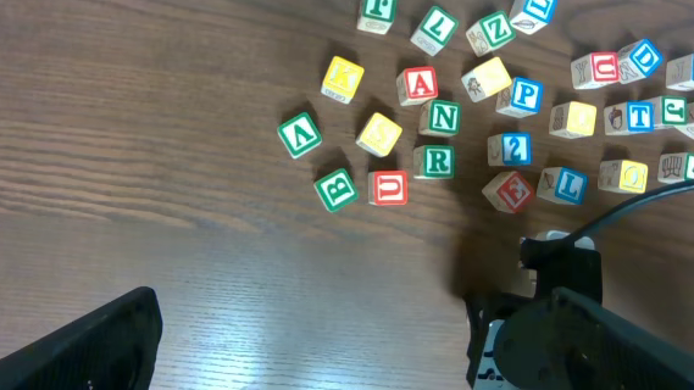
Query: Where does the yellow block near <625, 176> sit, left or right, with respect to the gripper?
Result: Right.
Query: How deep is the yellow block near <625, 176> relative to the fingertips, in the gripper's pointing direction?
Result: 0.283 m.
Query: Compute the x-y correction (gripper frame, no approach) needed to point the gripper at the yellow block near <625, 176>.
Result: 0.278 m to the right, 0.106 m down.
